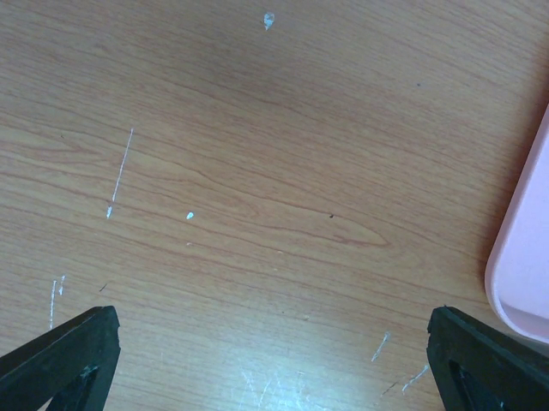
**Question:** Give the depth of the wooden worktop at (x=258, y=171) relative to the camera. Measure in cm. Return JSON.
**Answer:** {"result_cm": 17.5}

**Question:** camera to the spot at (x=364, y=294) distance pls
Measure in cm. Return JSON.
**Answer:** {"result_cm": 18.6}

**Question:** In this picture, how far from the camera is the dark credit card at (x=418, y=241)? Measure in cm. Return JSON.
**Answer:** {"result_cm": null}

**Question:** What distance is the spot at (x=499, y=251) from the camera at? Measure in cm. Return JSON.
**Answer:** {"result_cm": 18.2}

